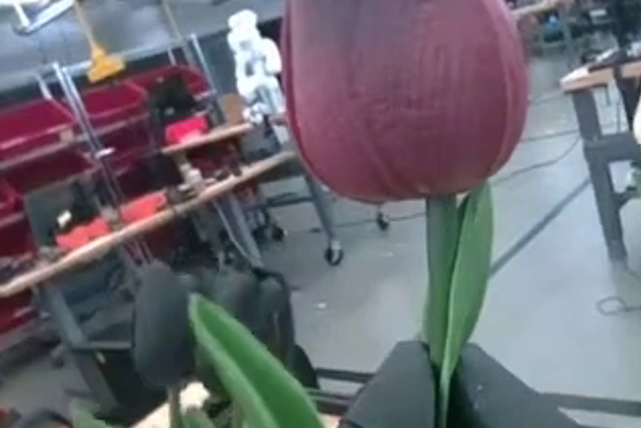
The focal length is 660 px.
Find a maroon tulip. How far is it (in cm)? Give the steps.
Pixel: (402, 43)
Edge pixels: (282, 43), (520, 43)
Size in pixels = 520 - 282 = 238 px
Physical size: about 3.1 cm
Distance from the camera = focal length * physical size / size in pixels = 660 * 3.1 / 238 = 8.6 cm
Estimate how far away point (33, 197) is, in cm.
354.8
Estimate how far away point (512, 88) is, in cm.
8.4
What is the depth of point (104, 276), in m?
3.83
